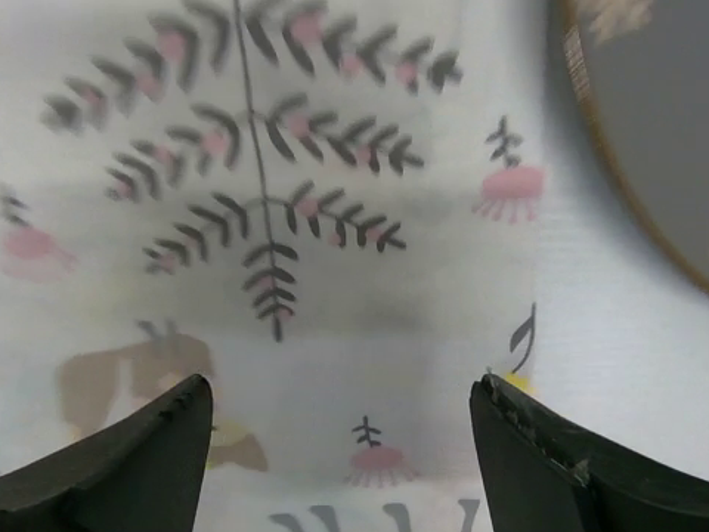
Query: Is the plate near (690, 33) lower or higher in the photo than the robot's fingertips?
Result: The plate near (690, 33) is higher in the photo.
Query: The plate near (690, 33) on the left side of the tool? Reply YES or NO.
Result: NO
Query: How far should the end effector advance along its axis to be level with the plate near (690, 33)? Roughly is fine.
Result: I'd say 5 cm.
